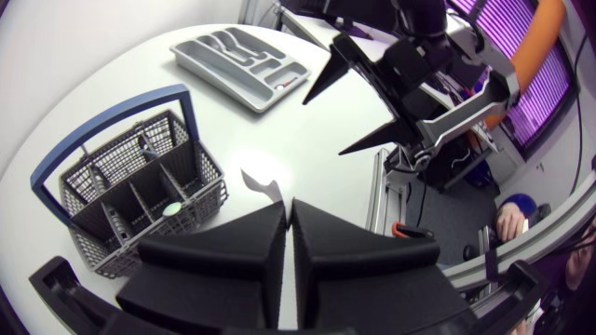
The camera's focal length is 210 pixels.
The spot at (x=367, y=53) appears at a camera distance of 42.4 in.
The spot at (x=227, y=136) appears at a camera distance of 17.1 in.
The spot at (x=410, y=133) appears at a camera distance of 8.4 in.
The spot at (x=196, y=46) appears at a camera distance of 21.4 in.
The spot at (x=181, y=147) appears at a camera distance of 10.1 in.
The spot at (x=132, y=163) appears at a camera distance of 10.9 in.
